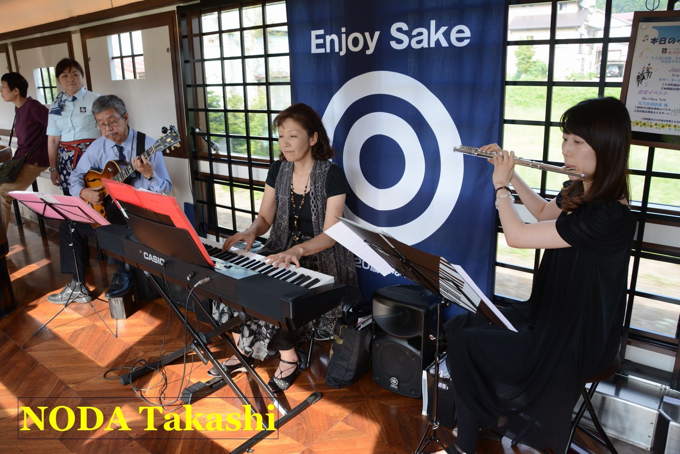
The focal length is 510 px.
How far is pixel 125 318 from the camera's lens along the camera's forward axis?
352 cm

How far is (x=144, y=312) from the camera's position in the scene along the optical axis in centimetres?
360

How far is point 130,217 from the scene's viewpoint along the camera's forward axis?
219 cm

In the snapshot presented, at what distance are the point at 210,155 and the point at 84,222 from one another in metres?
1.03

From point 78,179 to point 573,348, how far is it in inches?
128

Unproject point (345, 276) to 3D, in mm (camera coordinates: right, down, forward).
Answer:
(32, 274, 2832)

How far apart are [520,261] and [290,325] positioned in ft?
4.57

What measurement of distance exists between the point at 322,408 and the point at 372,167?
1.29m

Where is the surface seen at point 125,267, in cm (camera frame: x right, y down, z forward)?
(-153, 29, 364)

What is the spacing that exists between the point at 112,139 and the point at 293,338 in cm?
186

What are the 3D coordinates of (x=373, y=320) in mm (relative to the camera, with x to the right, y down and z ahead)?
(172, 477, 2598)

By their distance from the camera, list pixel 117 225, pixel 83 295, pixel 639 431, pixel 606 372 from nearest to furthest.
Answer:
pixel 606 372, pixel 639 431, pixel 117 225, pixel 83 295

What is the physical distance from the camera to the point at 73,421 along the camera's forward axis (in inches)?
96.4

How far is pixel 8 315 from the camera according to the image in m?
3.60

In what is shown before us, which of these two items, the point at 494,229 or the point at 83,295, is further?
the point at 83,295

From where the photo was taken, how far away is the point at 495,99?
232cm

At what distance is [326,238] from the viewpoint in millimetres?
2570

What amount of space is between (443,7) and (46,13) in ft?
15.4

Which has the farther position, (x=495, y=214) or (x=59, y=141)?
(x=59, y=141)

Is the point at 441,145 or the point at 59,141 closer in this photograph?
the point at 441,145

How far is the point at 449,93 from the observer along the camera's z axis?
2465 millimetres

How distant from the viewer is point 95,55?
470 centimetres

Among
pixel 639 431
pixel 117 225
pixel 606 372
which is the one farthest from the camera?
pixel 117 225
